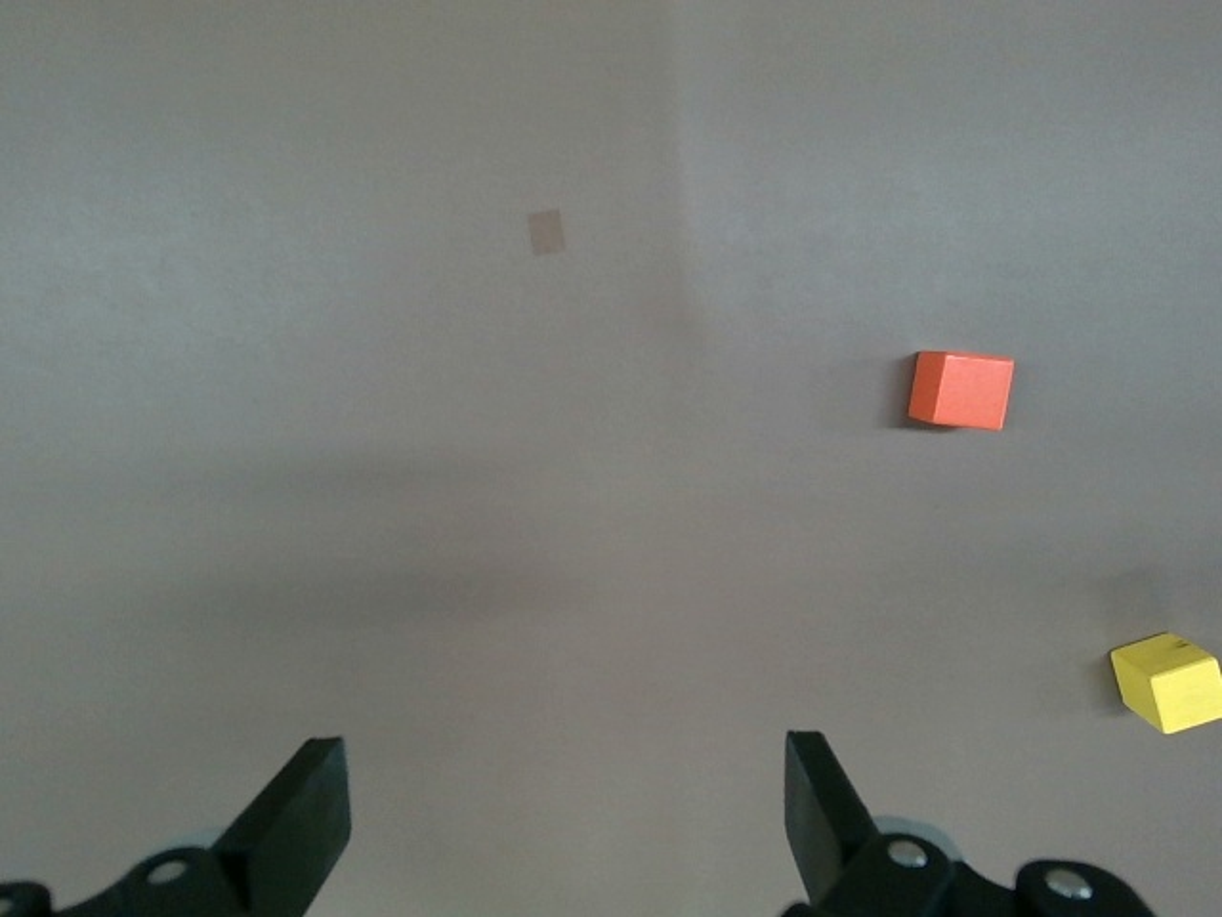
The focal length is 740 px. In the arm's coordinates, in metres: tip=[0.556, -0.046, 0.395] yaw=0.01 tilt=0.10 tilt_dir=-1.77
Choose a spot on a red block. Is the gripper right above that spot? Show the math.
Red block: at (961, 390)
Where the gripper would land: (614, 451)
Error right in the image ≈ 0.237 m
Error up in the image ≈ 0.045 m
Image right, in the arm's axes = (cos(yaw), sin(yaw)) = (cos(0.01), sin(0.01)) = (1.000, 0.010)
Image up, in the arm's axes = (-sin(yaw), cos(yaw)) = (-0.010, 1.000)
Move = error right · image right + error up · image up = 0.237 · (1.000, 0.010) + 0.045 · (-0.010, 1.000) = (0.237, 0.047) m
Goal = tip + move = (0.556, -0.046) + (0.237, 0.047) = (0.793, 0.001) m
Length of the move = √(0.237² + 0.047²) = 0.242 m
Lined up (within 0.02 m)? 0.242 ≥ 0.02, so no
